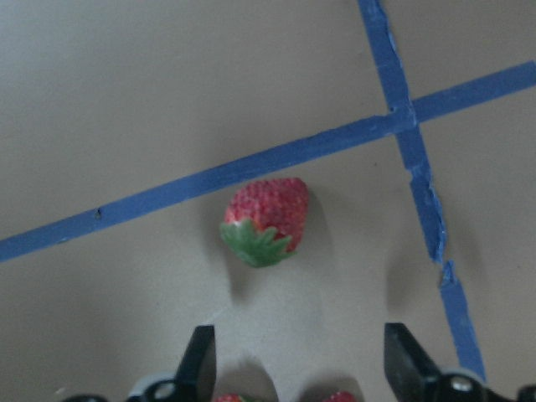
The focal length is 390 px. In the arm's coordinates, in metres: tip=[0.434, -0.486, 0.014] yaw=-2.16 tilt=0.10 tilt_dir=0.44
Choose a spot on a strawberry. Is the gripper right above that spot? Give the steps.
Strawberry: pixel (261, 229)
Going straight down, the gripper lands at: (299, 331)
Gap right in the picture: about -0.012 m
Gap up in the picture: about 0.050 m
Picture right, in the arm's axes = (cos(yaw), sin(yaw)) = (cos(-2.16), sin(-2.16)) = (-0.556, -0.831)
Picture up, in the arm's axes = (-sin(yaw), cos(yaw)) = (0.831, -0.556)
Move = gap right * picture right + gap up * picture up = -0.012 * (-0.556, -0.831) + 0.050 * (0.831, -0.556) = (0.048, -0.018) m
New position = tip + move = (0.434, -0.486) + (0.048, -0.018) = (0.482, -0.504) m
Distance to move = sqrt(0.048^2 + (-0.018)^2) = 0.051 m
Lined up (within 0.02 m)? 0.051 >= 0.02, so no
